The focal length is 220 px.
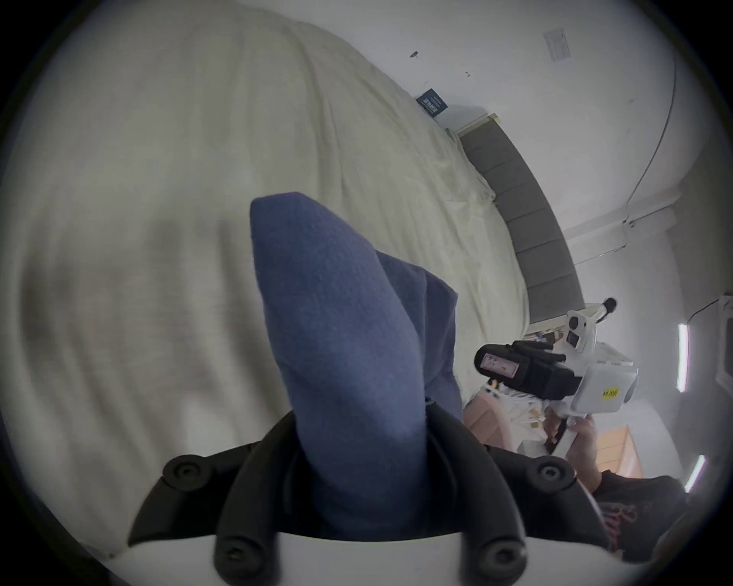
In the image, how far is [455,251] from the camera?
36.5 cm

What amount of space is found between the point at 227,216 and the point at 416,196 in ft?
0.908

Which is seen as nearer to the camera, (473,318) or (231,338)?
(231,338)

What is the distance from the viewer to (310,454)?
6.4 cm

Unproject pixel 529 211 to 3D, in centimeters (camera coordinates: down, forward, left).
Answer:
(-38.3, 78.2, -75.5)

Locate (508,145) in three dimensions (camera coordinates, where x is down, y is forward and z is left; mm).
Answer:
(-788, 811, -747)

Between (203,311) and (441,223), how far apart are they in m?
0.364

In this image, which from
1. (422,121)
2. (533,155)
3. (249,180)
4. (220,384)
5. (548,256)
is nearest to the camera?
(220,384)

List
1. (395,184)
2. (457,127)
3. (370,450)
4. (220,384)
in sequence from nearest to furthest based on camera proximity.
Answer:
(370,450) → (220,384) → (395,184) → (457,127)

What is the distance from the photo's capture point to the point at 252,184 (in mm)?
126

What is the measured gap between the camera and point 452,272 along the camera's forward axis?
1.098 feet

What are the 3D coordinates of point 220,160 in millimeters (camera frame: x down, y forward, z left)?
(-92, 109, 101)

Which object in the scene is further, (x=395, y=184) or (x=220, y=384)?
(x=395, y=184)

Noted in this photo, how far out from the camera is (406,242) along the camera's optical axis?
0.835ft

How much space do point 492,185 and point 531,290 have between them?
554 millimetres

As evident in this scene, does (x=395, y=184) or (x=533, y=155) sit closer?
(x=395, y=184)

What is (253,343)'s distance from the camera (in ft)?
0.359

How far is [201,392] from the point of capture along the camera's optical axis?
8.2 centimetres

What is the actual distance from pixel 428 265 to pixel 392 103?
18.71 inches

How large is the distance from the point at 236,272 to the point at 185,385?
0.226 ft

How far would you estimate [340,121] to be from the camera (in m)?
0.223

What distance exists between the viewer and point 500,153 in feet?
2.783

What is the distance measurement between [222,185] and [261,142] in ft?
0.195
